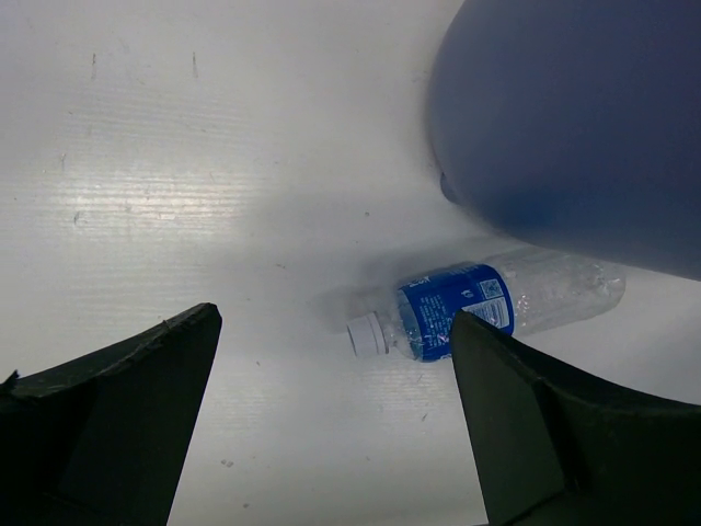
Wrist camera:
* **the surface at (480, 235) depth estimate (centimetres):** 35.6
* **measured depth of the surface at (454, 181) (centimetres):** 30.2
* **shallower of the surface at (513, 322) and the surface at (110, 354):** surface at (110, 354)
* **range to the surface at (353, 208) (centimetres):** 33.0
